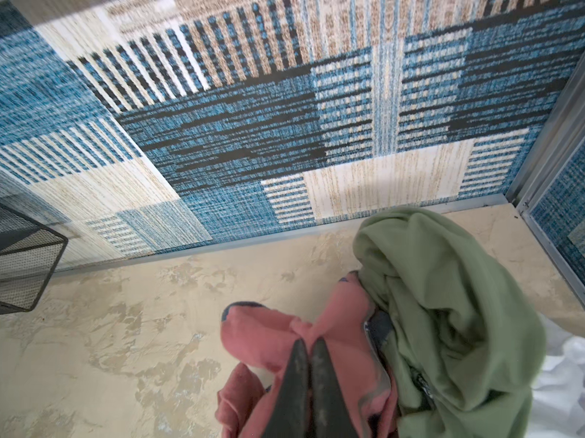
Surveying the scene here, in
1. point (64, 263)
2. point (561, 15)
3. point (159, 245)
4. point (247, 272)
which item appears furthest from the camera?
point (64, 263)

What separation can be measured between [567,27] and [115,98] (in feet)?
1.654

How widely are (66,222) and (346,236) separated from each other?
504 millimetres

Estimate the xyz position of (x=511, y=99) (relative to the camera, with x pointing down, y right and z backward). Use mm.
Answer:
(-143, 279, -293)

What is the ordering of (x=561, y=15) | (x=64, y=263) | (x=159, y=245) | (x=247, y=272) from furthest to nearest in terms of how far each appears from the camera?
(x=64, y=263), (x=159, y=245), (x=247, y=272), (x=561, y=15)

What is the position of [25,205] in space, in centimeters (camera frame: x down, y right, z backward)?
(-2.2, -44.3, -44.2)

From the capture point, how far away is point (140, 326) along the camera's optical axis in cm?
43.1

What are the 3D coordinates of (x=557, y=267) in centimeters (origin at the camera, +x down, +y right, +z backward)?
(6.7, 39.6, -34.1)

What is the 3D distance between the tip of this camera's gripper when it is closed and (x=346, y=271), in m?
0.304

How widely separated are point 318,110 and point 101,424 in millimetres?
494

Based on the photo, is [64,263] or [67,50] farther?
[64,263]

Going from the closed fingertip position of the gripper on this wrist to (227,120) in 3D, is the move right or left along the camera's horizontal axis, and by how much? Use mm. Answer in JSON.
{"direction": "left", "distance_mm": 89}

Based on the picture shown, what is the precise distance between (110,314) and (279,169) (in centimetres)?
38.6

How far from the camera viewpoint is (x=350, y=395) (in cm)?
8.1

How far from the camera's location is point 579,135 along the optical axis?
290 mm

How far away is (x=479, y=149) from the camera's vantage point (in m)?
0.347

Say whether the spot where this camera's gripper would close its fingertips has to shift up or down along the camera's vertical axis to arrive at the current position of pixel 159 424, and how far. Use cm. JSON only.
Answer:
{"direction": "down", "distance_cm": 20.3}

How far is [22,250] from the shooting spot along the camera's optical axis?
1.584ft

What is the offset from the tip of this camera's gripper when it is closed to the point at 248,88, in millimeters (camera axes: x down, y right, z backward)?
(-195, -56, -200)

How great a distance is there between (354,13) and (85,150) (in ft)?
1.258

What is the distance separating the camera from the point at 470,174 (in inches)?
15.00

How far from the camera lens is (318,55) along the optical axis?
0.873ft

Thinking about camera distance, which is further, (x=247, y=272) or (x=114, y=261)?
(x=114, y=261)

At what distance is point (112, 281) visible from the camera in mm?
506

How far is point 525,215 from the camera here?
0.392 m

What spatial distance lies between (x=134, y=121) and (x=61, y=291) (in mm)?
414

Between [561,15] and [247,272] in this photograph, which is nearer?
[561,15]
